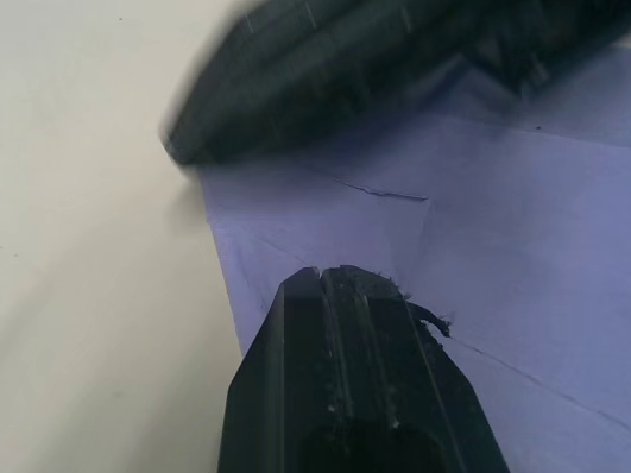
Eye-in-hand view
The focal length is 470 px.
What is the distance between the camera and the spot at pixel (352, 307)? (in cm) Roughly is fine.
Roughly 7 centimeters

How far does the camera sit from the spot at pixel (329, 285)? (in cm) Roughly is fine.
Roughly 7 centimeters

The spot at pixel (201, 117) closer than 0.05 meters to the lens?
No

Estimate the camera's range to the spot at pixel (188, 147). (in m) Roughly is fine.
Roughly 0.09 meters

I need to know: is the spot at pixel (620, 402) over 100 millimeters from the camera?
No

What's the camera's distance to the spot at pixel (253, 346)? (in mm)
Roughly 71 millimeters

